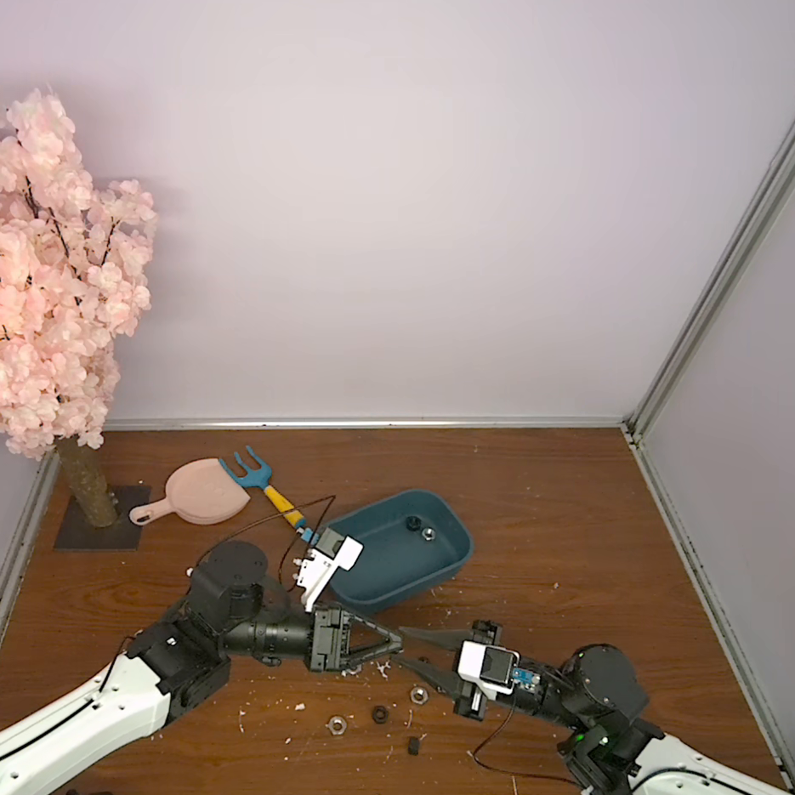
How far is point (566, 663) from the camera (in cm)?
60.2
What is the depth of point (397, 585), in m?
0.934
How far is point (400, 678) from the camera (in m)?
0.909
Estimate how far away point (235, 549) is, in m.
0.600
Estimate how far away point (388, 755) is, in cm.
83.6
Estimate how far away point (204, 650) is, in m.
0.609
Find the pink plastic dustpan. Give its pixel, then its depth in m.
(199, 491), 1.135 m
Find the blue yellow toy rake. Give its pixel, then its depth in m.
(252, 473), 1.148 m
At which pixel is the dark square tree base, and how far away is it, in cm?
(124, 533), 107.3 cm
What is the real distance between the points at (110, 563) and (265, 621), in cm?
51.6
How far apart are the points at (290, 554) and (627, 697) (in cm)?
35.3
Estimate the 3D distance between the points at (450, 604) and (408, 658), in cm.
35.8
